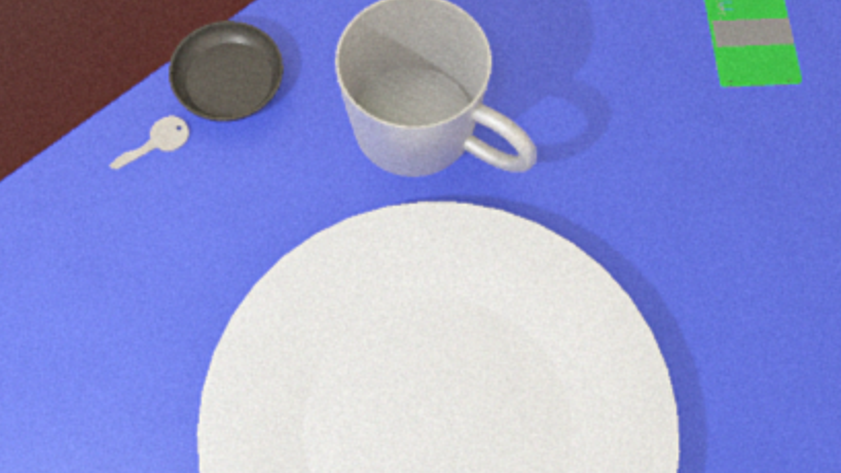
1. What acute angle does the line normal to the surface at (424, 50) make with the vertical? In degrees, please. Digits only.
85
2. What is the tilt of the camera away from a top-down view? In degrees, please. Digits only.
22
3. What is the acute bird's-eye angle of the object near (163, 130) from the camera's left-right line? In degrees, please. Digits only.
25
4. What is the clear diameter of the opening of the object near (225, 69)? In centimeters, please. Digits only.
6.9
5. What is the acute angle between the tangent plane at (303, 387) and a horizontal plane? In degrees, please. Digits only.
15
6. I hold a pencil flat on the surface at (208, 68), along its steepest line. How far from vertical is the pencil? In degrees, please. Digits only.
90
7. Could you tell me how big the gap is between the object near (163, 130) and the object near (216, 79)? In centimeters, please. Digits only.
0.8
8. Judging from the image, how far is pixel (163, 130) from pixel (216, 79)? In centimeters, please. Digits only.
4.8
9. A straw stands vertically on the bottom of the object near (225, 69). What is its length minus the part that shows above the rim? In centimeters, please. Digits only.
1.1
